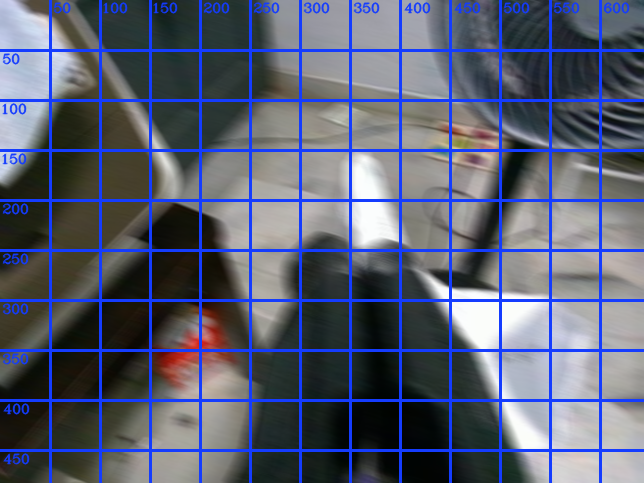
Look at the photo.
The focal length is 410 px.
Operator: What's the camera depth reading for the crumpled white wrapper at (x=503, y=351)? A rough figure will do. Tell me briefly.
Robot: Approximately 105mm.
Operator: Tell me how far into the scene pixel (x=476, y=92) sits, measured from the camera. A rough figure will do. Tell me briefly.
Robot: Approximately 367mm.
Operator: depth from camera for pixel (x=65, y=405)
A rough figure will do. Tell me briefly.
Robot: 351mm, roughly.
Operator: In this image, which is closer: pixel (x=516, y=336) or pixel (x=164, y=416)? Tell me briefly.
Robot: Pixel (x=516, y=336), it seems.
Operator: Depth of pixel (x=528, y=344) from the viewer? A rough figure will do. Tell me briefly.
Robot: About 105mm from the camera.
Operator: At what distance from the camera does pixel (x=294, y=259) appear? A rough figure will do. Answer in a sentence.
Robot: Pixel (x=294, y=259) sits about 93mm away.
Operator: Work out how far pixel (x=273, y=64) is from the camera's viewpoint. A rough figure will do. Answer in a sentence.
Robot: It's roughly 1399mm from the lens.
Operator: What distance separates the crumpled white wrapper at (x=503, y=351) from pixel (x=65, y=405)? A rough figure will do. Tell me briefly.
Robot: Estimated: 381mm.
